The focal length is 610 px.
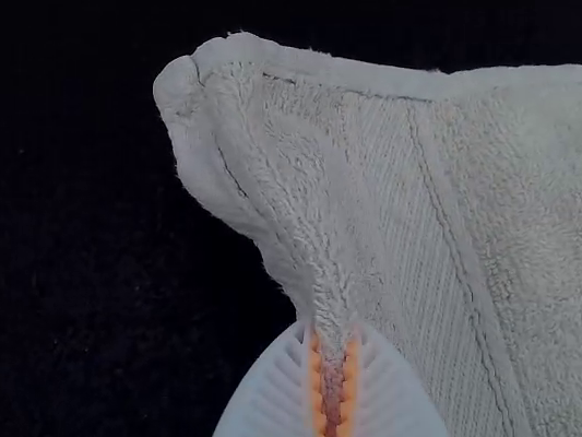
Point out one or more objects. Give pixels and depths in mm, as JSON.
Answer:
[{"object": "towel", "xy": [570, 240], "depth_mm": 143}]

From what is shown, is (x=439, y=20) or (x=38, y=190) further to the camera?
(x=439, y=20)

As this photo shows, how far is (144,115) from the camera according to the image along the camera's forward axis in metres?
0.17

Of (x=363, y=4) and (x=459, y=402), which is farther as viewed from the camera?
(x=363, y=4)

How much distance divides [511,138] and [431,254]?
0.04 metres

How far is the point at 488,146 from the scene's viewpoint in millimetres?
154

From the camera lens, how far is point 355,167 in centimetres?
14.8

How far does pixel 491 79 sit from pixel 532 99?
15 mm

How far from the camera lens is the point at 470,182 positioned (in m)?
0.15

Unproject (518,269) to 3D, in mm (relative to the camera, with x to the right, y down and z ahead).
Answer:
(55, 12, 139)

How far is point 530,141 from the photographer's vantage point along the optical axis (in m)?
0.16

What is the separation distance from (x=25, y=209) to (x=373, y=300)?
0.10 metres

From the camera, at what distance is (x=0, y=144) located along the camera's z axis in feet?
0.53

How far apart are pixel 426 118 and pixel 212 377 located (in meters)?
0.09

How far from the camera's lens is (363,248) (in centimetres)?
14.0

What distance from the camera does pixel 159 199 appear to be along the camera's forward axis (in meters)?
0.15

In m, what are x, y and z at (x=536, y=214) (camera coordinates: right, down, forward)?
(0.063, -0.001, 0.146)

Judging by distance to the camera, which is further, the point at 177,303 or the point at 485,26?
the point at 485,26
